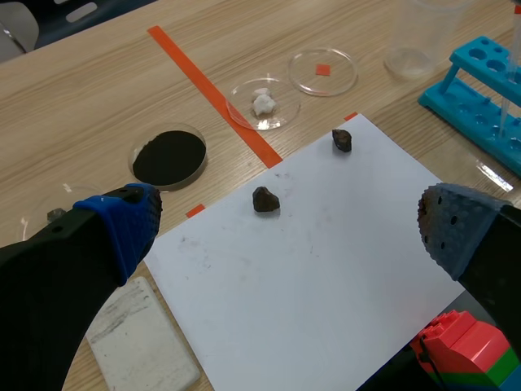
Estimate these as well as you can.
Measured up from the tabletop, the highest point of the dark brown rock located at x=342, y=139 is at 1.9 centimetres.
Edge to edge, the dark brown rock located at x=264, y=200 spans 2.5 centimetres.
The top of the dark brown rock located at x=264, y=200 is 1.8 centimetres above the tabletop.
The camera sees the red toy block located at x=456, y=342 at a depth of 22.7 centimetres.
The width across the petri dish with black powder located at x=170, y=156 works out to 9.2 centimetres.
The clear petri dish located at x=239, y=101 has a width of 9.2 centimetres.
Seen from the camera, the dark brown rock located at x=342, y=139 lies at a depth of 35.6 centimetres.
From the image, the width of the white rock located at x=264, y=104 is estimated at 2.7 centimetres.
